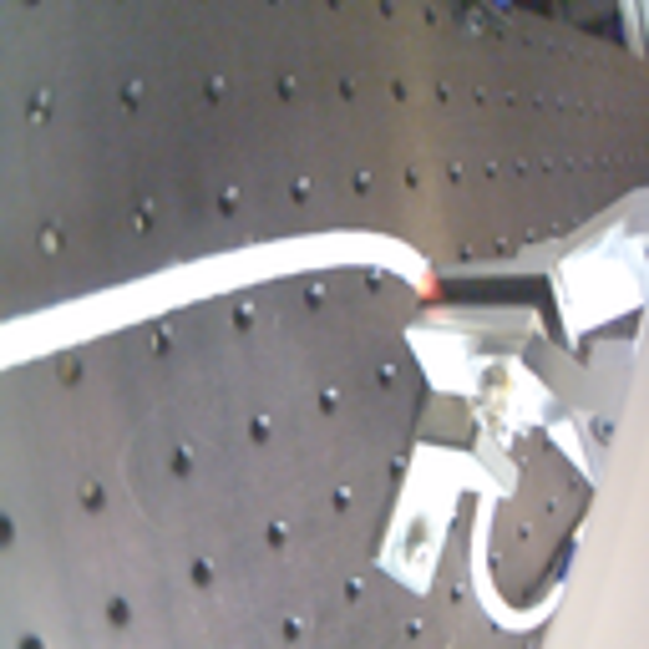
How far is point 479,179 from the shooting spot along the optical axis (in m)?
0.21

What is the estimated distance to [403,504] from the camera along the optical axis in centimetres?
18.1

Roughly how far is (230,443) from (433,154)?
11.4 cm

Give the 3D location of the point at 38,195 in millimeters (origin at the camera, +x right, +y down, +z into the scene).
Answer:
(-70, -24, 118)

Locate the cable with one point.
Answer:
[205, 281]

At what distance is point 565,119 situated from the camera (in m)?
0.26

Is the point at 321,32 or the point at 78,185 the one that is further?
the point at 321,32

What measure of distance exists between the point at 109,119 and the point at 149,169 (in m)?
0.01

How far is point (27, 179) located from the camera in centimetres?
11.7

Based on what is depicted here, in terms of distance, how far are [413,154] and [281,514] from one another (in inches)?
4.25

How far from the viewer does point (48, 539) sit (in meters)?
0.12

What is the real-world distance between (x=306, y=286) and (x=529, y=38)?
0.17m

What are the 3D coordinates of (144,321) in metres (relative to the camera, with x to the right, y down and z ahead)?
(-0.046, 0.000, 0.134)

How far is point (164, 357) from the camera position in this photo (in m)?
0.14

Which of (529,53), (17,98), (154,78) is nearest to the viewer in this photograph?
(17,98)

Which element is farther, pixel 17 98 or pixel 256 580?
pixel 256 580

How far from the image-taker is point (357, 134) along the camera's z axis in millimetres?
177

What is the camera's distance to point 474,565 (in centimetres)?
20.7
